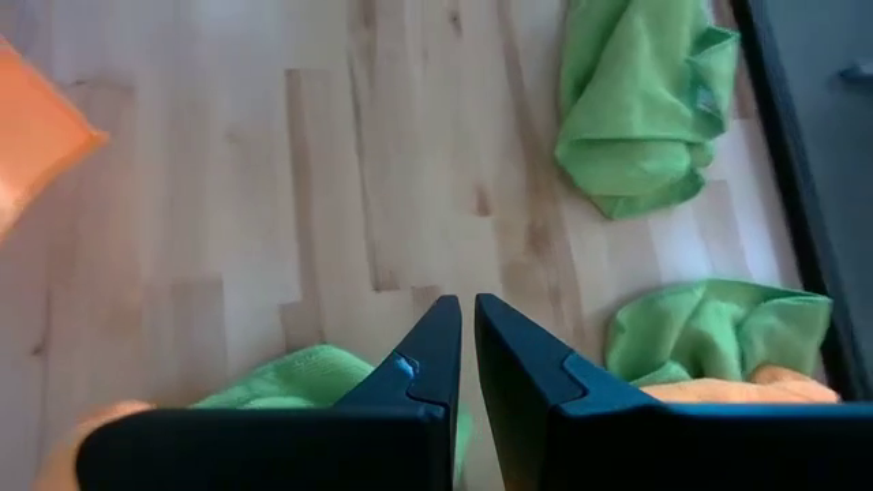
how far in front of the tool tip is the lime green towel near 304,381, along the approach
111 mm.
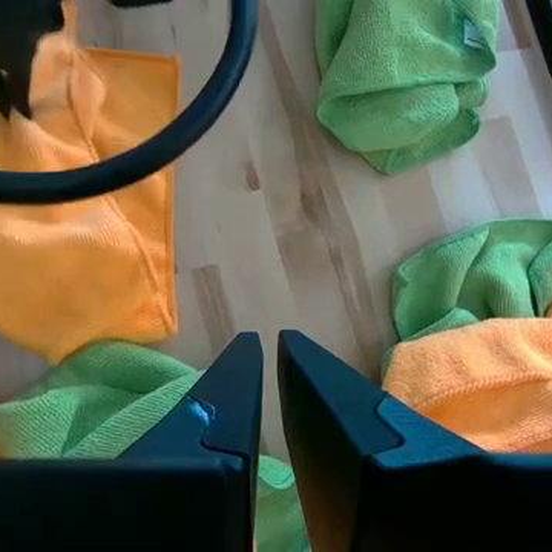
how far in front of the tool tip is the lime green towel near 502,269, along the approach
238 mm.
